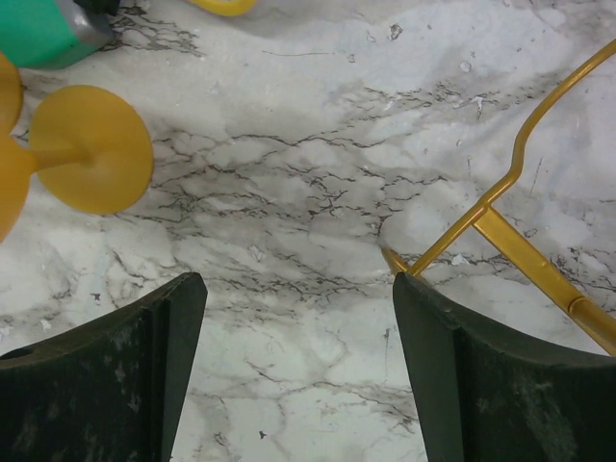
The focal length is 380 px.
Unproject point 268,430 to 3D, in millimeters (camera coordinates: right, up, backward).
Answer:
(-31, -145, -276)

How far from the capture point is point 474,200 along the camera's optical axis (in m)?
0.218

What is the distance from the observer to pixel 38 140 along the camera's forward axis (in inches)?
8.65

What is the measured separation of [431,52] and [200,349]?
0.232 metres

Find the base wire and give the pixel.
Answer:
(524, 252)

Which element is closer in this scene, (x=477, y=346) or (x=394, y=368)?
(x=477, y=346)

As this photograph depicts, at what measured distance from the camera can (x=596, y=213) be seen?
0.216 metres

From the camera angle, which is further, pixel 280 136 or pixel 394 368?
pixel 394 368

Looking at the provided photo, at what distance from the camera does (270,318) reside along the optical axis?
0.813ft

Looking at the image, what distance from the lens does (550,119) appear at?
0.203 metres

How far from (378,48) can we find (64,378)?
0.646 feet

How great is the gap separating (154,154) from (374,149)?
12.8cm

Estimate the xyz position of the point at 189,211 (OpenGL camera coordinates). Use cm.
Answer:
(-7.4, 1.4, -23.0)

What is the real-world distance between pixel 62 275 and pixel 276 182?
0.519 ft

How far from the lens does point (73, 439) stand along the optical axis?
2.76 inches

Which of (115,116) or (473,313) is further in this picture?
(115,116)

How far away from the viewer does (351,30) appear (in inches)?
7.71

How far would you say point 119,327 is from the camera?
0.090 m
